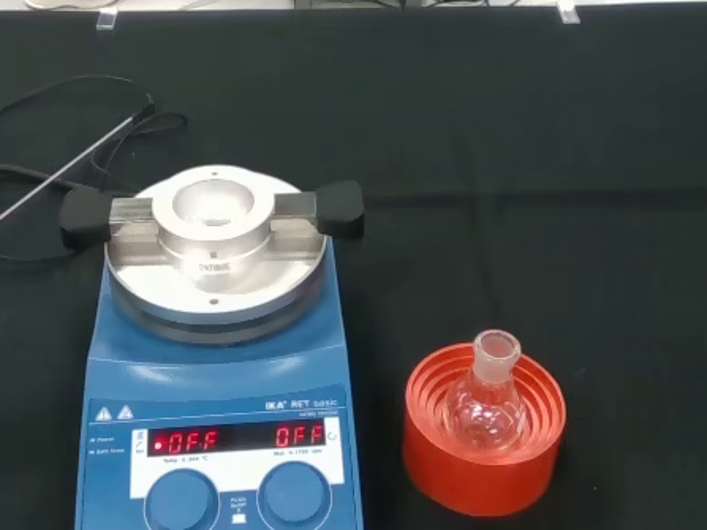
| measured depth of the surface at (563,458) (inches) | 24.2 |
| the surface at (10,369) camera range (inches) | 25.7 |
| the surface at (573,516) z-depth (inches) | 23.0 |
| distance from camera to the surface at (174,486) (inches) | 21.2 |
| the surface at (136,459) z distance from camera (inches) | 21.6 |
| estimated depth of the surface at (253,196) (inches) | 24.0 |
